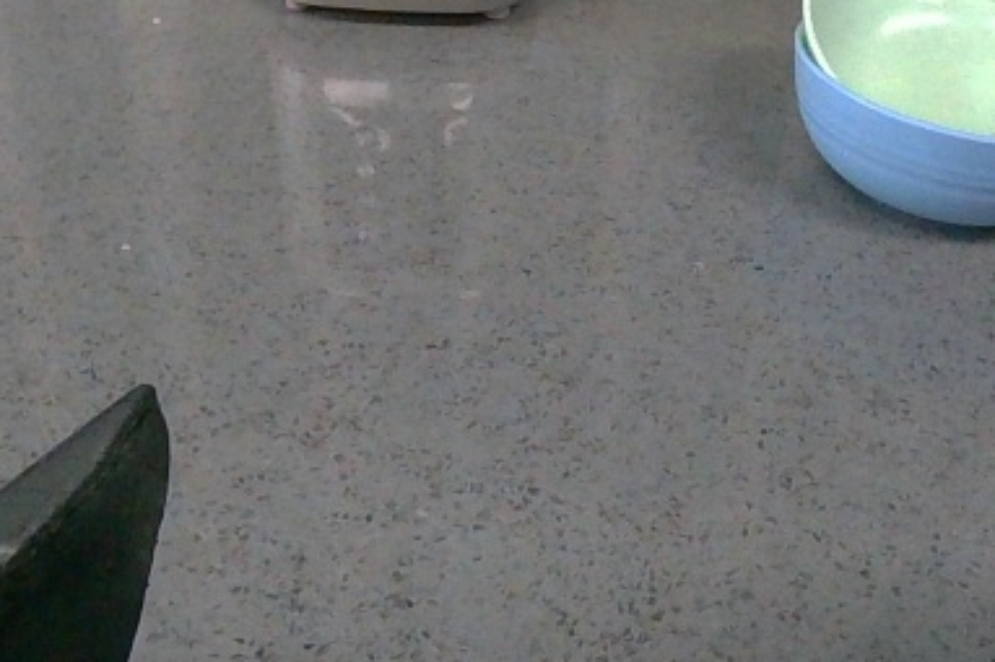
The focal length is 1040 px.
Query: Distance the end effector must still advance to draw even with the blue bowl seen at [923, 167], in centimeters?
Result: 24.5 cm
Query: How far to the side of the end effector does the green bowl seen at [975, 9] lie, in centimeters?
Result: right by 19.5 cm
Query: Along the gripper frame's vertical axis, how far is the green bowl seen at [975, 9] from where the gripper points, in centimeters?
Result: down by 7.5 cm
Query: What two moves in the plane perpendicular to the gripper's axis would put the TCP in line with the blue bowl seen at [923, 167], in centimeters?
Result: right by 14.4 cm / down by 10.1 cm
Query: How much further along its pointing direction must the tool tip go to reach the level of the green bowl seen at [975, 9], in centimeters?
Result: 34.0 cm
